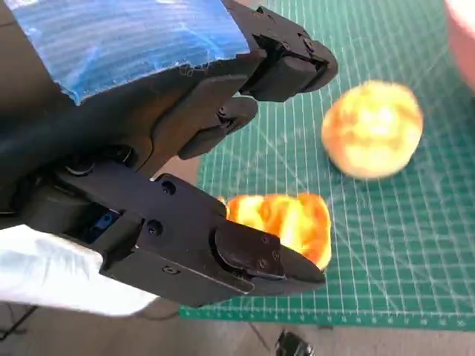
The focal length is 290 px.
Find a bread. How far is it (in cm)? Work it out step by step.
Pixel: (372, 127)
Edges: (352, 88), (395, 173)
Size in the image = sqrt((395 - 352)^2 + (173 - 88)^2) = 95 px
Real size ≈ 7.6 cm
Depth = focal length * real size / size in the image = 290 * 7.6 / 95 = 23.2 cm
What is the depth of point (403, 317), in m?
0.19
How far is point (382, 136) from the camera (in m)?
0.21
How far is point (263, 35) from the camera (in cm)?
9.1
